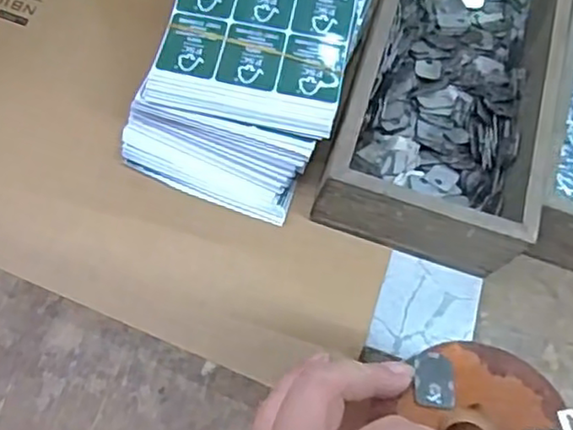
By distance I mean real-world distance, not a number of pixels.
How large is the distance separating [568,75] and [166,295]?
0.252 metres

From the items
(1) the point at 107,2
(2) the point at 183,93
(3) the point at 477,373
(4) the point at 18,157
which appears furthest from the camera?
(1) the point at 107,2

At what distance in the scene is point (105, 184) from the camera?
15.27 inches

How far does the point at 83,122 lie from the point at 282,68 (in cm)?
13.7

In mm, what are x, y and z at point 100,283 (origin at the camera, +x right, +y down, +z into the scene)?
(-108, 40, 371)

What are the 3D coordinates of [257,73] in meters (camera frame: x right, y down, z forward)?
(-0.016, -0.078, 0.354)

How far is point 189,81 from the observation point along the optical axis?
349mm

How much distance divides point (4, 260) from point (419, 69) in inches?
10.83

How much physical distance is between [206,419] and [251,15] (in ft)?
0.738

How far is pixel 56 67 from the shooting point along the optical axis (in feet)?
1.349

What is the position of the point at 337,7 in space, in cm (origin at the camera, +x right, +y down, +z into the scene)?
(3.0, -12.1, 37.6)

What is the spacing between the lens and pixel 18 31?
16.45 inches

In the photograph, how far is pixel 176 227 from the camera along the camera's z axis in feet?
1.260

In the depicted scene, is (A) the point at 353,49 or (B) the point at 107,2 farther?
(B) the point at 107,2

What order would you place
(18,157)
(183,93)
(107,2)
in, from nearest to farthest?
(183,93)
(18,157)
(107,2)

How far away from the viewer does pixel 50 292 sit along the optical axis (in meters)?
0.366

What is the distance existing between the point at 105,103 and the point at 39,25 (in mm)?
81

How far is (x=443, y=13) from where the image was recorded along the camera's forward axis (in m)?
0.431

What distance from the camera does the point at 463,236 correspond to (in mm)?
341

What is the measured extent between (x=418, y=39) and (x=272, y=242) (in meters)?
0.158

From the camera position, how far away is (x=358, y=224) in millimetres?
370

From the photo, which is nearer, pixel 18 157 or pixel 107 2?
pixel 18 157

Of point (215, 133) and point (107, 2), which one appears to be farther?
point (107, 2)
